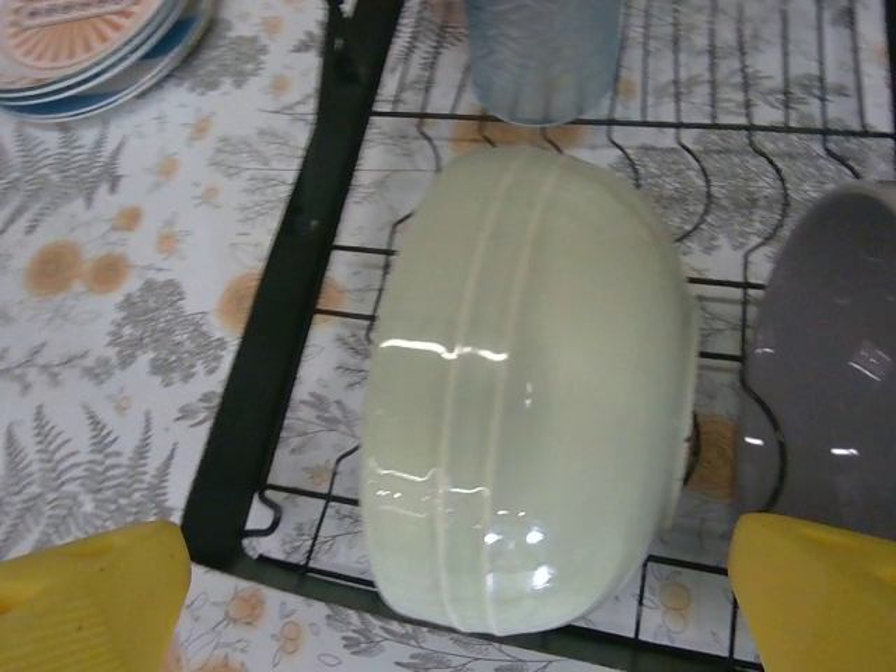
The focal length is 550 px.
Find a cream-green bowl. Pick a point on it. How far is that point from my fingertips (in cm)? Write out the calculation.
Where the fingertips would meet: at (459, 543), depth: about 9.3 cm
Cream-green bowl: at (524, 392), depth: about 11.4 cm
Ahead = object depth - fingertip depth = 11.4 - 9.3 = 2.1 cm
Right of the fingertips: about 1.4 cm
Down from the fingertips: about -2.4 cm
Total distance = sqrt(ahead^2 + right^2 + down^2) = sqrt(2.1^2 + 1.4^2 + (-2.4)^2) = 3.5 cm
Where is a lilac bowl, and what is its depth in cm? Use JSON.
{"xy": [833, 363], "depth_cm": 20.7}
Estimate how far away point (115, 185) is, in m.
0.37
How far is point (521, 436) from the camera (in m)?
0.11
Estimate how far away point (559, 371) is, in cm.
11.5
